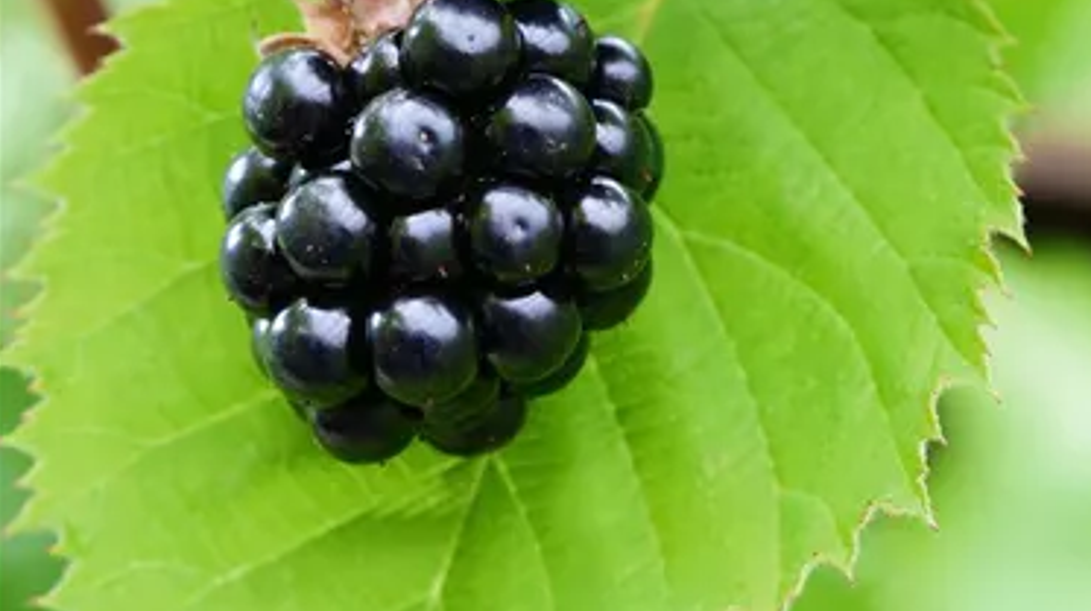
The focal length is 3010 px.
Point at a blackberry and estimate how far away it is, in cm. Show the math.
Location: (443, 223)
Edges: (302, 422), (583, 19)
Apparent size = √((583 - 302)² + (422 - 19)²) = 491 px
True size ≈ 2.1 cm
Depth = focal length · true size / apparent size = 3010 · 2.1 / 491 = 12.9 cm
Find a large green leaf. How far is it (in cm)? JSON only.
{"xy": [560, 556], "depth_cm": 14.6}
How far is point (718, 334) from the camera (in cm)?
14.6
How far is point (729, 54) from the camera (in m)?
0.15
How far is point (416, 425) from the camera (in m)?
0.13
